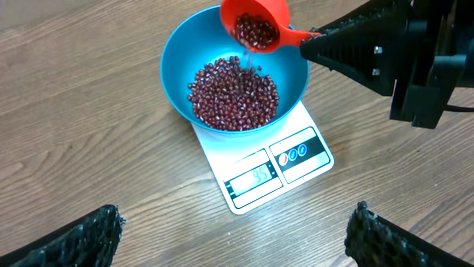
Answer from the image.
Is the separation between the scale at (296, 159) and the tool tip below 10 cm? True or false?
false
